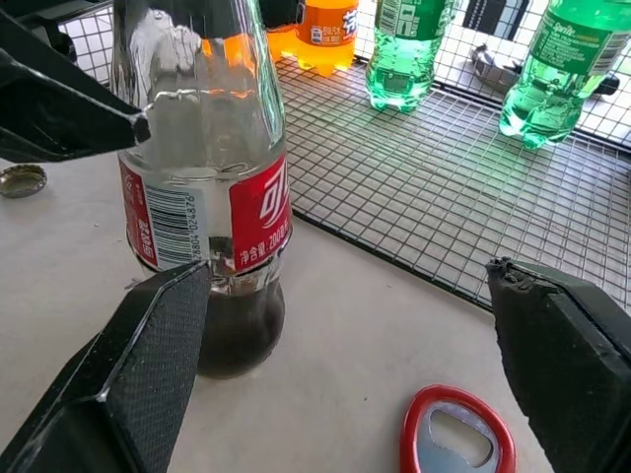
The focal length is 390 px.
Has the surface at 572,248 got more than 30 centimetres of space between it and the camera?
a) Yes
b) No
b) No
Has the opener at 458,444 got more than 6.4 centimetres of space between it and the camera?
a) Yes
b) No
a) Yes
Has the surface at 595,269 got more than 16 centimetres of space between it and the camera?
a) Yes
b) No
a) Yes
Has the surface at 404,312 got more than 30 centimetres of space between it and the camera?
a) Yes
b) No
b) No
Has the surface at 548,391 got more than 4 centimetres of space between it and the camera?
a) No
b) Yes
b) Yes
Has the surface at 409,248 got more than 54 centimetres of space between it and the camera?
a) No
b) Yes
a) No
